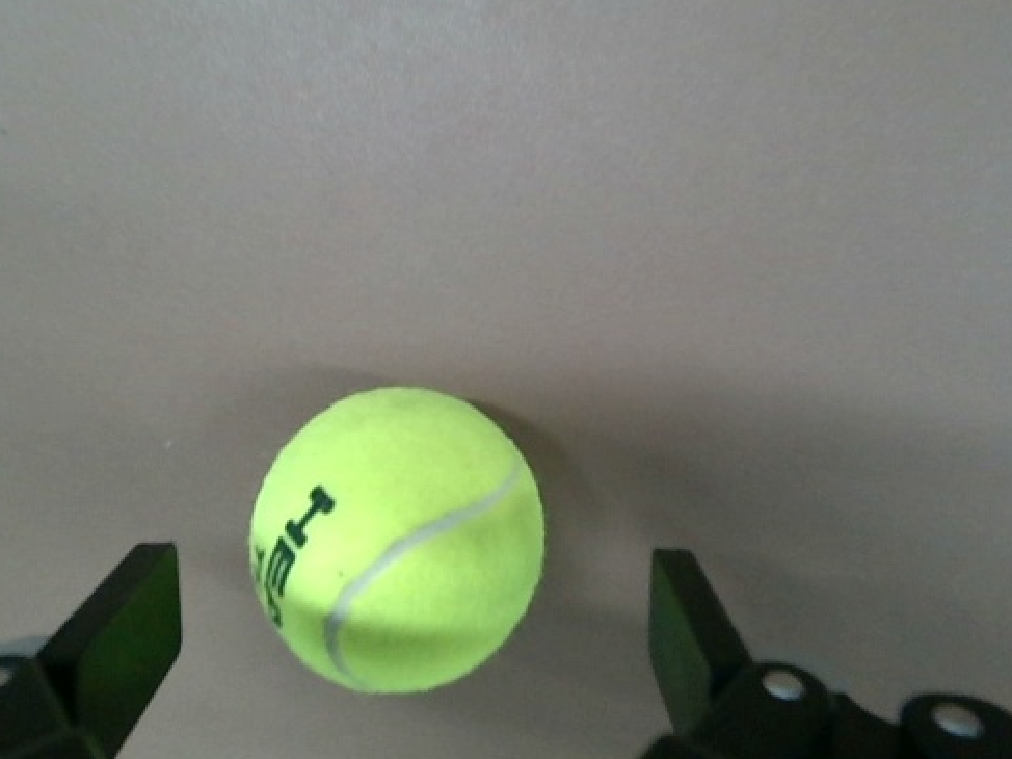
For my lab report, what is the width of the small fuzzy yellow-green tennis ball at pixel <397, 537>?
0.062m.
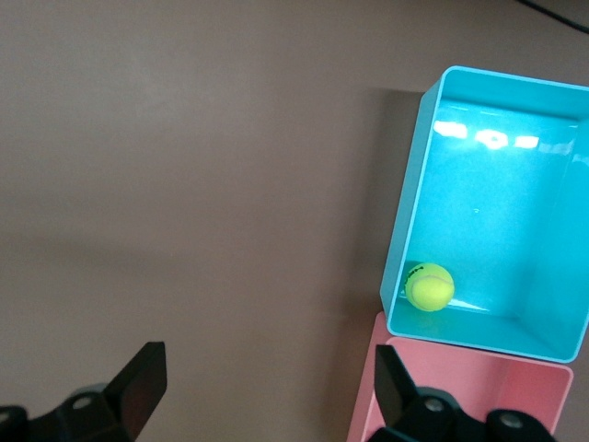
For my lab report, what is the width of the ball at pixel <429, 286>?
0.067m.
